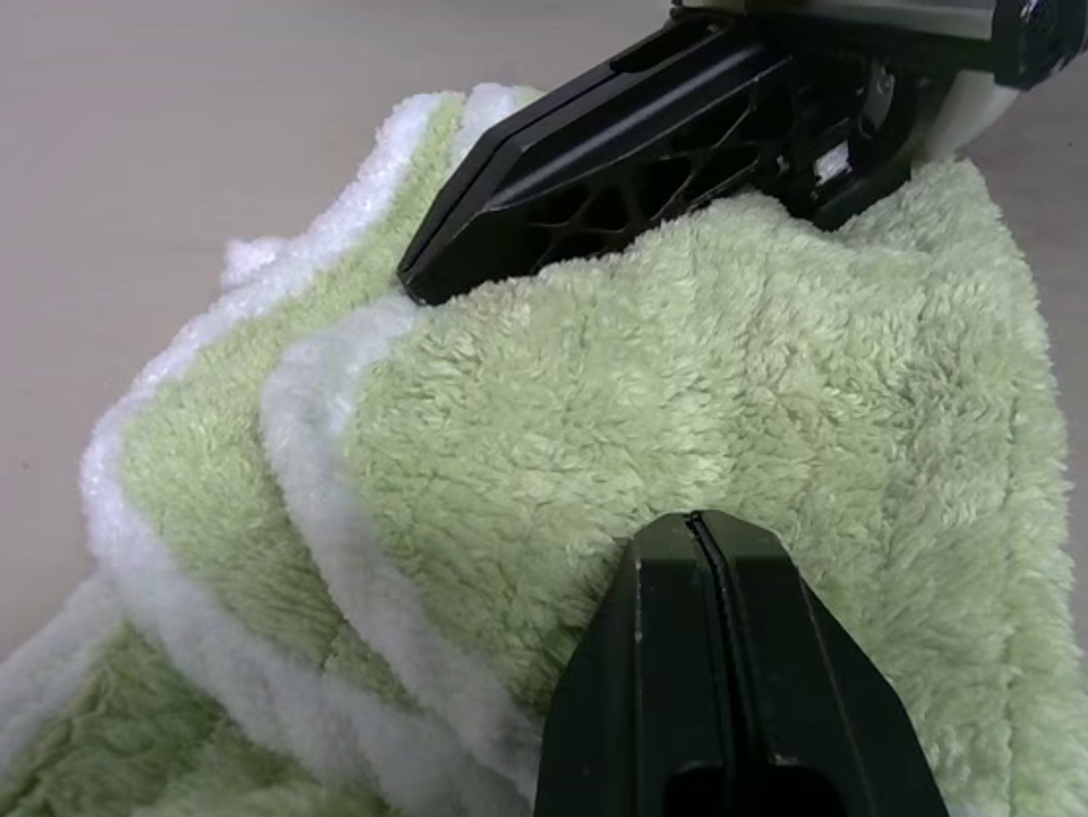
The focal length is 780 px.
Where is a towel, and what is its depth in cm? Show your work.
Position in the image: (362, 501)
Endpoints: (87, 514), (1065, 514)
Apparent size = 1065 − 87 = 978 px
Physical size ≈ 12.1 cm
Depth = focal length × physical size / apparent size = 780 × 12.1 / 978 = 9.7 cm
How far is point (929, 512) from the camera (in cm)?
9.6
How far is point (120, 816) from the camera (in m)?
0.078
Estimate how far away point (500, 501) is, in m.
0.093
